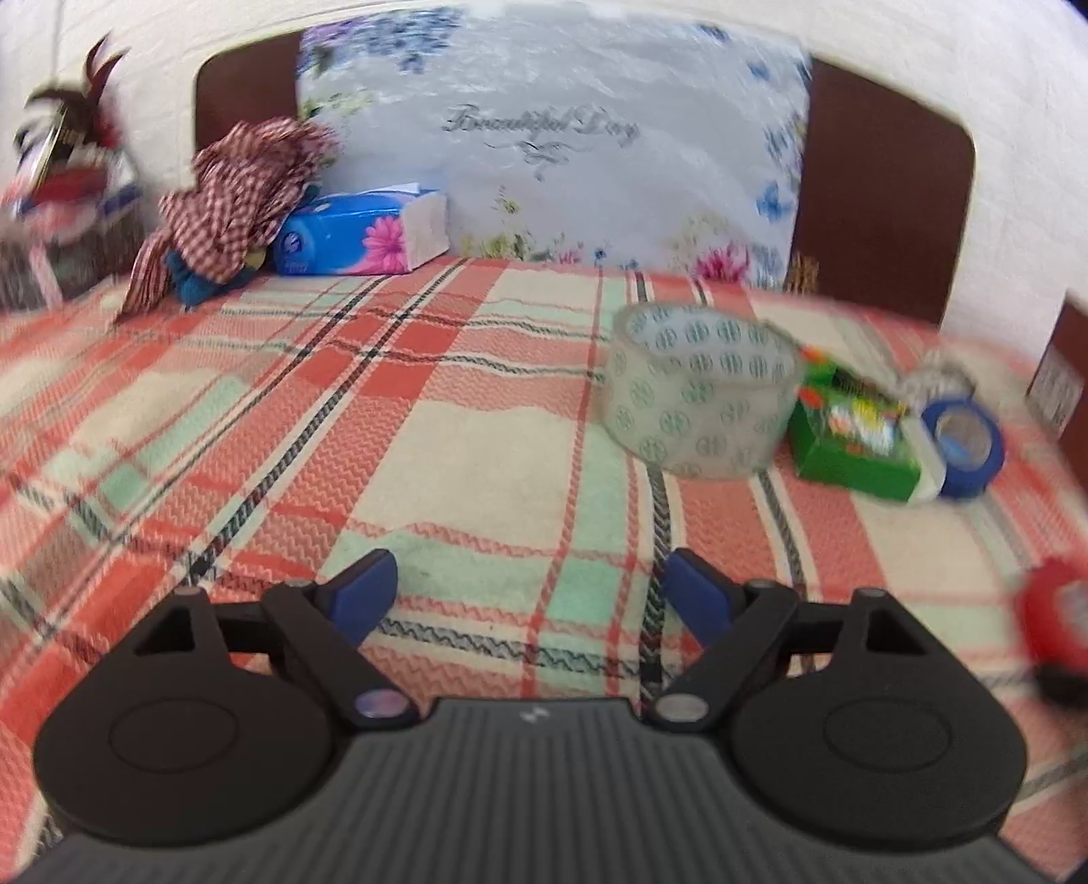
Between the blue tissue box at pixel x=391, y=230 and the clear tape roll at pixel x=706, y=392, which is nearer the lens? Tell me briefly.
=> The clear tape roll is in front.
